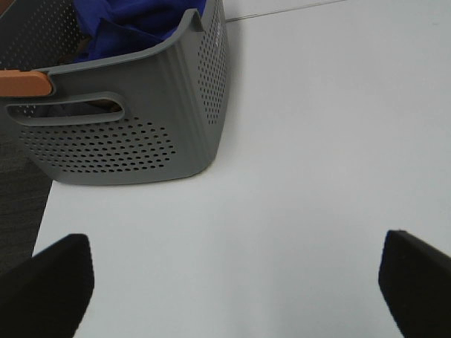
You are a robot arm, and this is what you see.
Prompt: Does the grey perforated basket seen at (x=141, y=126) lie on the left-hand or right-hand side of the gripper?
Response: left

Prompt: relative position of the orange strip wrt fingertips in gripper coords
Answer in cm.
Response: left 17.9 / up 2.2 / forward 22.6

Prompt: The grey perforated basket: still ahead of the fingertips after they advance 11 centimetres in the direction they face?
Response: yes

